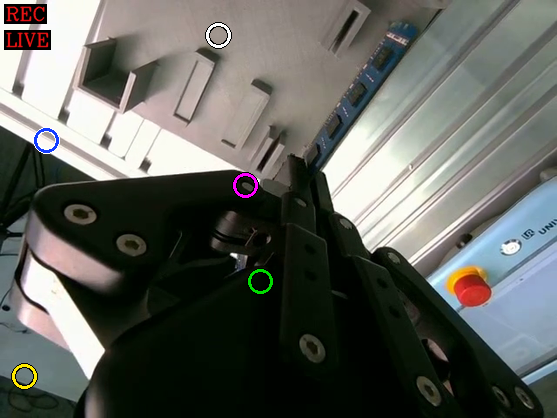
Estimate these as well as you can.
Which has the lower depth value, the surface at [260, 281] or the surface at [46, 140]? The surface at [260, 281]
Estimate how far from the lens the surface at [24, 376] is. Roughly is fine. About 179 cm
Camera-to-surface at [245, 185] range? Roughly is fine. About 12 cm
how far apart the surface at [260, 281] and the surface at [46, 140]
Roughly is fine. About 32 cm
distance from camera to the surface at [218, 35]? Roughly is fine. About 25 cm
